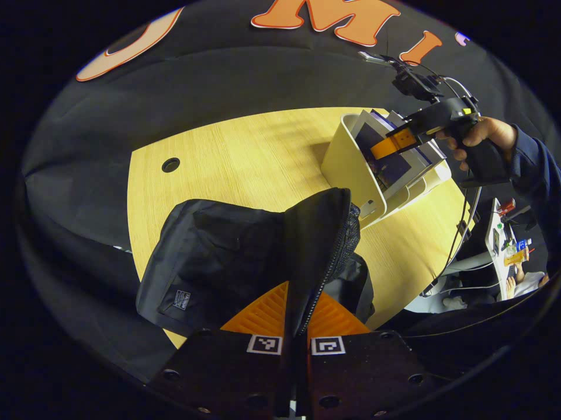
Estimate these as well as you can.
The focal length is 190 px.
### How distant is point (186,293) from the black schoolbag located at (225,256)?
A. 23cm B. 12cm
B. 12cm

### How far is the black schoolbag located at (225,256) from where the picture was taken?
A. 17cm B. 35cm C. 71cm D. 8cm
B. 35cm

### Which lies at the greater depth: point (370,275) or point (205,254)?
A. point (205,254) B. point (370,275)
B. point (370,275)

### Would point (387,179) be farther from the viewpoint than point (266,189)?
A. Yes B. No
B. No

